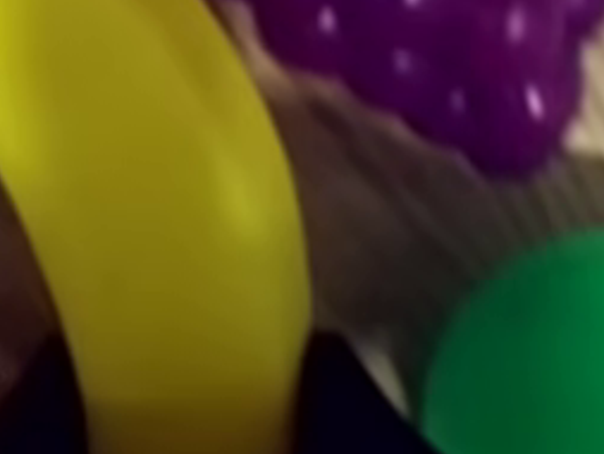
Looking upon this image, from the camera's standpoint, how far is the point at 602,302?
0.133 meters

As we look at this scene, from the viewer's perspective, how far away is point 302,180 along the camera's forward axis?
0.163m

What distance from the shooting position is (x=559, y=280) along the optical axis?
5.44 inches

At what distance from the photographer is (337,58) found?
0.386ft

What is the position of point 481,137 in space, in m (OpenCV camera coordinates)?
(0.024, -0.012, 0.122)

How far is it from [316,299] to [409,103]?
5.9cm

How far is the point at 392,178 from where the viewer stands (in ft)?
0.548

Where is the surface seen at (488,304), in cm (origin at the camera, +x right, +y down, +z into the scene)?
(2.9, 1.2, 14.4)

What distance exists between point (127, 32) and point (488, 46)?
4.4cm

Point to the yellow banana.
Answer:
(115,199)

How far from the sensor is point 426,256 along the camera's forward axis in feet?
0.568

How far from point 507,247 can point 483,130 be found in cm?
6.0

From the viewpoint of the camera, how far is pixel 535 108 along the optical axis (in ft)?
0.388

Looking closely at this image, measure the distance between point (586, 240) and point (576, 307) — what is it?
1.4 centimetres

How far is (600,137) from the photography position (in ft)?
0.560
